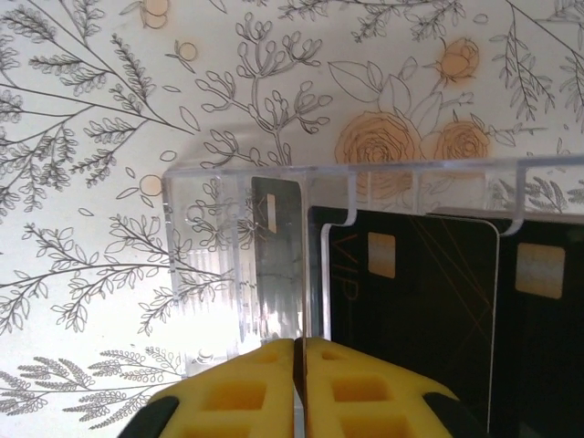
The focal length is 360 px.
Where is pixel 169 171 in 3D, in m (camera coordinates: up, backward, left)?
(0.019, -0.144, 0.051)

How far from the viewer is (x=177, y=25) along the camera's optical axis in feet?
0.449

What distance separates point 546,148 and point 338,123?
4.14 inches

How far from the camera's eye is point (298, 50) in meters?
0.146

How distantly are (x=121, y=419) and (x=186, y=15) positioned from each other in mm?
172

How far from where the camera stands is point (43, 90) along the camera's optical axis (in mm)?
133

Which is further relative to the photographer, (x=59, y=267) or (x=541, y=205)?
(x=541, y=205)

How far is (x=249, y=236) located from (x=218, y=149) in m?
0.039

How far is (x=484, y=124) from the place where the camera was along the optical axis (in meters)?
0.164

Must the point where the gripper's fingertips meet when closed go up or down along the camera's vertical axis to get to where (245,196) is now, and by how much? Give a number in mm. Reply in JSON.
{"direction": "up", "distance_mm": 45}

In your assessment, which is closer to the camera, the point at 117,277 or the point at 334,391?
the point at 334,391

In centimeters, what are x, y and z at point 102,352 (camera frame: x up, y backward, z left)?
(-5.7, -15.0, 8.2)

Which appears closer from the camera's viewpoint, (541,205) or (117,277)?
(117,277)

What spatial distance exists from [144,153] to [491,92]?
15.5 centimetres

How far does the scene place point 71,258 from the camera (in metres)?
0.143

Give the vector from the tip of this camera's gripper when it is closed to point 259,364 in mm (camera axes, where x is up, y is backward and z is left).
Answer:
(5, 18, 9)

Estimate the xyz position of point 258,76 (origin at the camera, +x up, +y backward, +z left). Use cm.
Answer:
(5.8, -14.5, 1.5)

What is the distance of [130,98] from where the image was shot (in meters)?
0.138

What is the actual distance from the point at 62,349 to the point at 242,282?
0.260ft

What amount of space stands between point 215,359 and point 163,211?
2.73 inches

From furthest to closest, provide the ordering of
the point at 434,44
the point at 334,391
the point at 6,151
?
the point at 434,44, the point at 6,151, the point at 334,391

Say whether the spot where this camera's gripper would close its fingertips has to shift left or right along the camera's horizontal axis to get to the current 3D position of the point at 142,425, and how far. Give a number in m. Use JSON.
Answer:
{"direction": "left", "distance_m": 0.025}

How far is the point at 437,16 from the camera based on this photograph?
15.3 centimetres

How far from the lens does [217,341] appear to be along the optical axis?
157mm

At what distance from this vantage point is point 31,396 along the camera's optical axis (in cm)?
14.7

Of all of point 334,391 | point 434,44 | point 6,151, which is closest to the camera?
point 334,391

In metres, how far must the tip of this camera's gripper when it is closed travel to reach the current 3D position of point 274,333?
0.065
